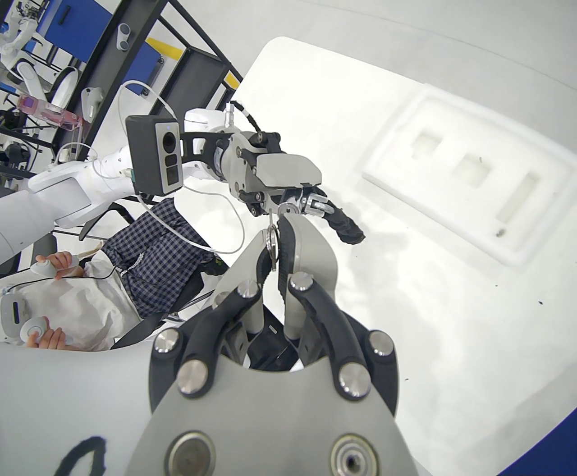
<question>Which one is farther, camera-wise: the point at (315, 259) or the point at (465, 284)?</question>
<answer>point at (465, 284)</answer>
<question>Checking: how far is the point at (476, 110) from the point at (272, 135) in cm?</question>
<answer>40.8</answer>
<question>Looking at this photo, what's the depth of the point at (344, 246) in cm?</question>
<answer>46.7</answer>
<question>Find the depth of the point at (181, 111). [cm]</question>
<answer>104.8</answer>
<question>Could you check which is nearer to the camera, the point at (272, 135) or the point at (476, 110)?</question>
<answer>point at (272, 135)</answer>
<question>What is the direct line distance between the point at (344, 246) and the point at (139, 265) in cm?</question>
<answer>73.1</answer>
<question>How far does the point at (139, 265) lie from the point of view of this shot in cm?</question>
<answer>77.6</answer>
